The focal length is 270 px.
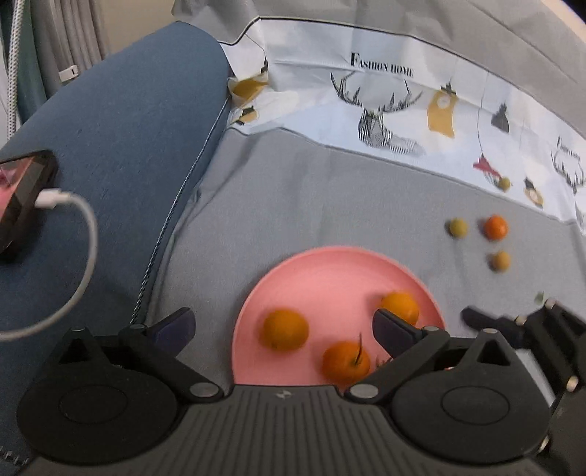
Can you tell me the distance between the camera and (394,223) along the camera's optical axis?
321 mm

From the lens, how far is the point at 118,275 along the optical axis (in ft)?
0.57

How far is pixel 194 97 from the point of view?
278mm

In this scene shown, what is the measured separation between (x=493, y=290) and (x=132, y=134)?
431mm

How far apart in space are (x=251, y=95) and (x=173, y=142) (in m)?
0.26

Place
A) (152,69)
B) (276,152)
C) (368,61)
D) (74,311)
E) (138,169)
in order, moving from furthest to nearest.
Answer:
(368,61) > (276,152) > (152,69) > (138,169) > (74,311)

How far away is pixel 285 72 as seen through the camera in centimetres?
43.7

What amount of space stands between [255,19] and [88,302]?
456 mm

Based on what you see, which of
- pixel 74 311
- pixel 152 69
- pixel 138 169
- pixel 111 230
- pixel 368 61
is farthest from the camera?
pixel 368 61

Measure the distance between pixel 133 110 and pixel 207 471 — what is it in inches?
10.17

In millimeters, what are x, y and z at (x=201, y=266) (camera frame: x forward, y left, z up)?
(247, 79, -20)

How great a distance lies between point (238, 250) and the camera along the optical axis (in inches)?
10.50

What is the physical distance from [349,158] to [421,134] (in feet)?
0.61

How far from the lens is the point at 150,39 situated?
28.5cm

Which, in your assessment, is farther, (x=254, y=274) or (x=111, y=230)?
(x=254, y=274)

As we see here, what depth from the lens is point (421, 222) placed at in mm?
327

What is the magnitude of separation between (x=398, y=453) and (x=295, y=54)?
1.760ft

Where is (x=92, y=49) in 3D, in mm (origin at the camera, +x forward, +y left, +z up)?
(470, 552, 556)

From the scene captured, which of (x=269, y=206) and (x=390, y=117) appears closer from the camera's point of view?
(x=269, y=206)

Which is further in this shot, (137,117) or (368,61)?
(368,61)

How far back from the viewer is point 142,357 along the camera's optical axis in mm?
71

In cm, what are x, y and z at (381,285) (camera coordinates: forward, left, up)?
(26.0, -9.5, -4.0)

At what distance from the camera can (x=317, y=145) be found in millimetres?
386
